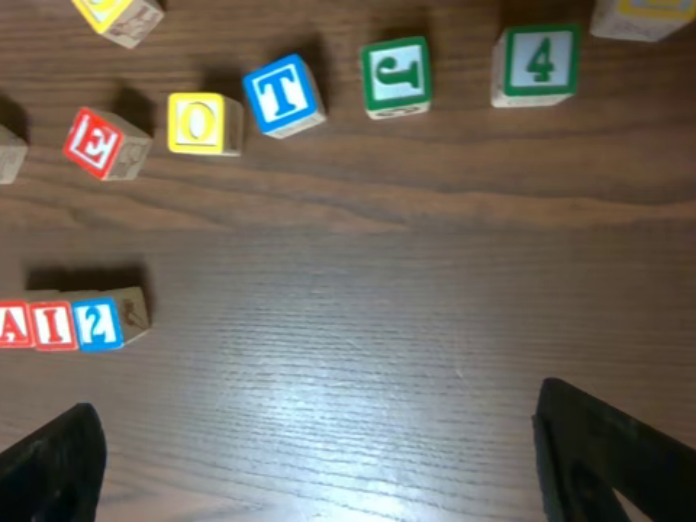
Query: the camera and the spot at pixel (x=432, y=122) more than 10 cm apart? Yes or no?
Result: yes
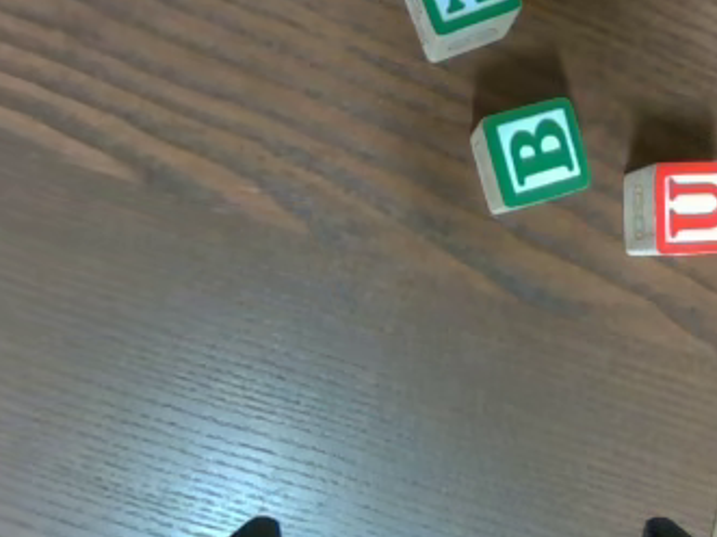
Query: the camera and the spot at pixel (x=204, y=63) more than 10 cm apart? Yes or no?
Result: yes
